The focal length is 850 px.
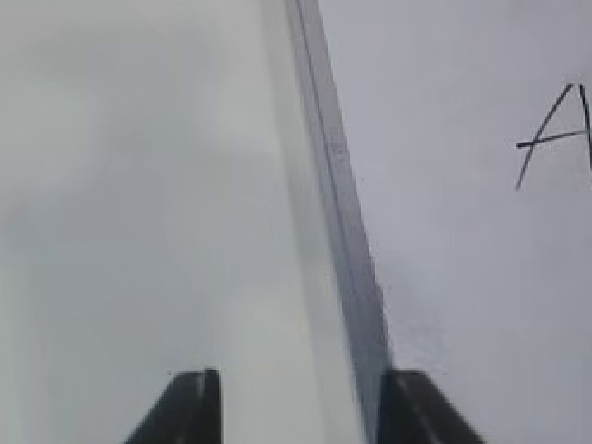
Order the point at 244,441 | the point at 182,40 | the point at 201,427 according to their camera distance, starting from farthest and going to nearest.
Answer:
the point at 182,40 → the point at 244,441 → the point at 201,427

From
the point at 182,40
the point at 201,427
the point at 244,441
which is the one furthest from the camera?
the point at 182,40

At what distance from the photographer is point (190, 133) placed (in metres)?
0.438

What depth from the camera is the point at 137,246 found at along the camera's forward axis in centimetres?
41.2

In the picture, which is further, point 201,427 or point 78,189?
point 78,189

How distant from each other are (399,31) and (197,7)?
0.116 m

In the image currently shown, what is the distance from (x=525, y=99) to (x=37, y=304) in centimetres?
25.9

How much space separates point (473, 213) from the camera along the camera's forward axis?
0.399 metres

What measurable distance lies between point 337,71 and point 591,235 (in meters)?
0.151

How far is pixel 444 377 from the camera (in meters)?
0.366

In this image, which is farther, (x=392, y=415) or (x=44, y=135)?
(x=44, y=135)

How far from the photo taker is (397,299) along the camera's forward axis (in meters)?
0.384

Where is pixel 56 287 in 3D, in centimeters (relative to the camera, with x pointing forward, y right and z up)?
(40.8, -11.5, -3.2)

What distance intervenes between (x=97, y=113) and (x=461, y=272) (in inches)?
8.24

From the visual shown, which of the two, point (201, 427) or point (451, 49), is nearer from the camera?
point (201, 427)

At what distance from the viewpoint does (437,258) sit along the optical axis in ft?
1.280

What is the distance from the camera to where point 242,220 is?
41.1 cm

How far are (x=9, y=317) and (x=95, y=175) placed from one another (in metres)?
0.083

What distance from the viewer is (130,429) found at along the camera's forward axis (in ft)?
1.222

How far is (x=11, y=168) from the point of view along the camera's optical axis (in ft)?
1.452

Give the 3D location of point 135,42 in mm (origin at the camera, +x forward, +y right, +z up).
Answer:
(472, -90, 100)

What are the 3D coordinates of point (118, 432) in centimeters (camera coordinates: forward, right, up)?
(37.2, -7.8, -9.2)

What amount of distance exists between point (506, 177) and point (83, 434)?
0.227 m
